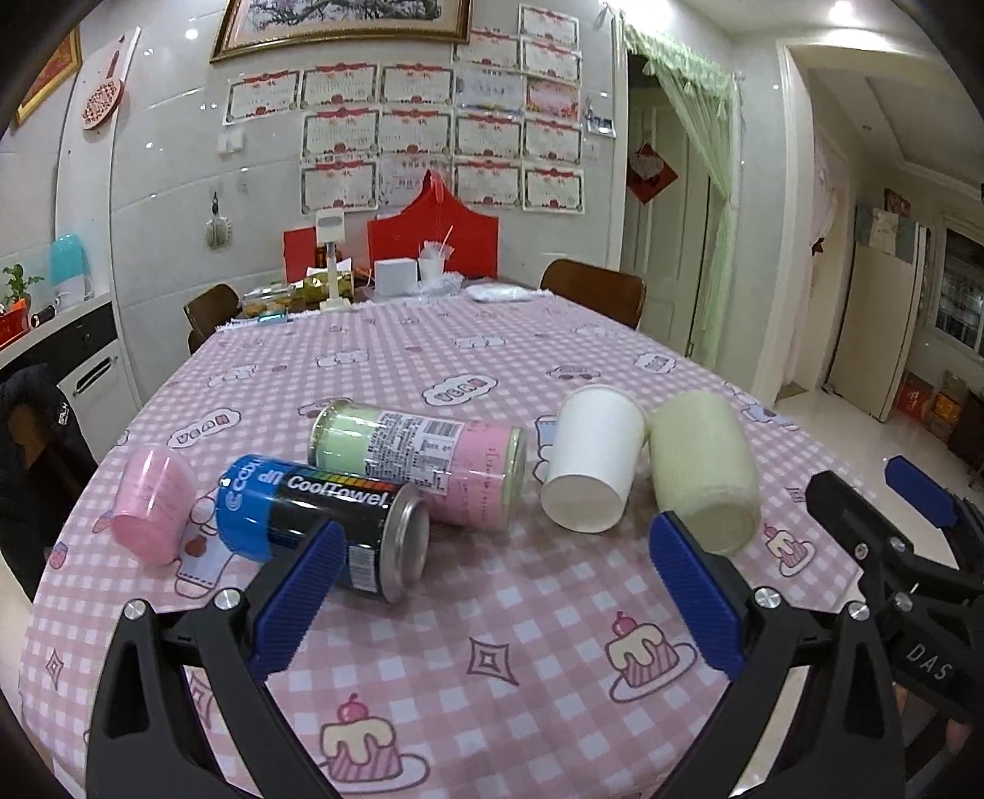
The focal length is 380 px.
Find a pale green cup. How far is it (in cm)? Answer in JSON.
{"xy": [705, 474], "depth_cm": 19.2}
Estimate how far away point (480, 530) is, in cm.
23.9
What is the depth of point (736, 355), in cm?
195.9
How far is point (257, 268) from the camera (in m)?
1.06
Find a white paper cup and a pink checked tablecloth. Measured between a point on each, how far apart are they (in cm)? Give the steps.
White paper cup: pixel (594, 458), depth: about 22.2 cm
Pink checked tablecloth: pixel (492, 615), depth: about 18.2 cm
Gap in the image plane: about 10.1 cm
Depth gap = 22.2 - 18.2 = 4.0 cm
Distance = sqrt(gap in the image plane^2 + depth gap^2) = sqrt(10.1^2 + 4.0^2) = 10.9 cm
